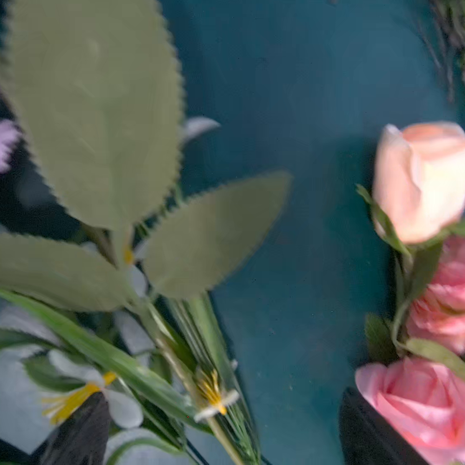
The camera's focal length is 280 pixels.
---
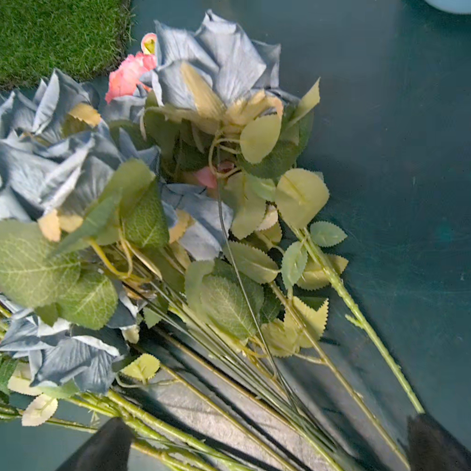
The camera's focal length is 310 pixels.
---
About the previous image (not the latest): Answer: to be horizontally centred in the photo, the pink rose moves left.
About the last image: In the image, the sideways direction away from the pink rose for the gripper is right.
